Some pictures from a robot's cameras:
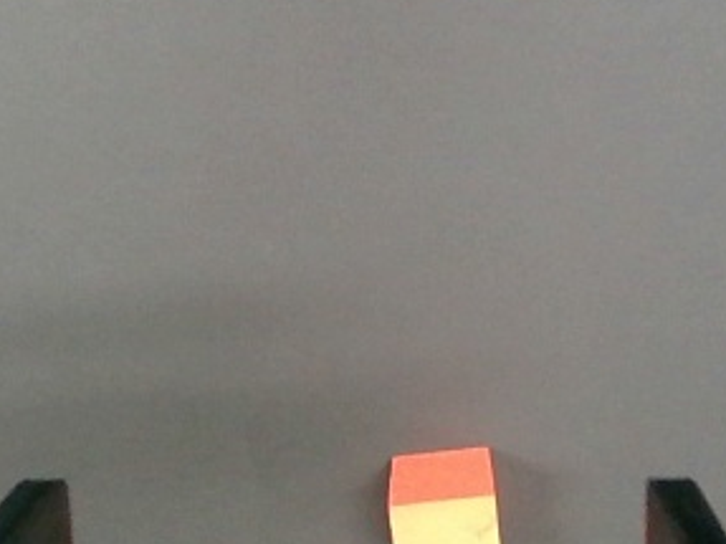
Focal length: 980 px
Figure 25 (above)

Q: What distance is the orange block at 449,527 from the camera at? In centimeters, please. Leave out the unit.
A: 56.6
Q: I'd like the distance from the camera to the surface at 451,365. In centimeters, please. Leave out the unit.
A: 60.1
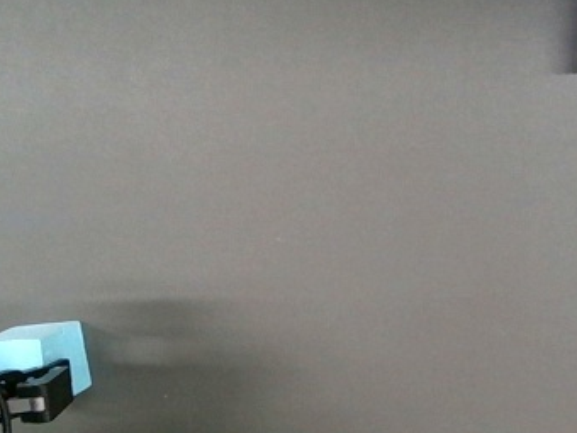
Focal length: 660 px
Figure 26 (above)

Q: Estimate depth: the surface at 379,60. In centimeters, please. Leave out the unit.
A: 51.9
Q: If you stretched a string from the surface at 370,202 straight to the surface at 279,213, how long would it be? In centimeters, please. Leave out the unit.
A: 7.5
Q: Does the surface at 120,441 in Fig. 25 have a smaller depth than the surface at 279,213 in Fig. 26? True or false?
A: false
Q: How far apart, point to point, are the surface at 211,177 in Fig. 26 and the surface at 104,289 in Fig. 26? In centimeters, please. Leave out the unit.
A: 13.5
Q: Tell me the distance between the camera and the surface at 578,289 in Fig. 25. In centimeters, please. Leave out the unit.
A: 58.3
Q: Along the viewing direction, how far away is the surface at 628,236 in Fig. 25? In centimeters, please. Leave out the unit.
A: 57.2
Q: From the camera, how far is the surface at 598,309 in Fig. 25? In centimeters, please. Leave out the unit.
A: 58.6
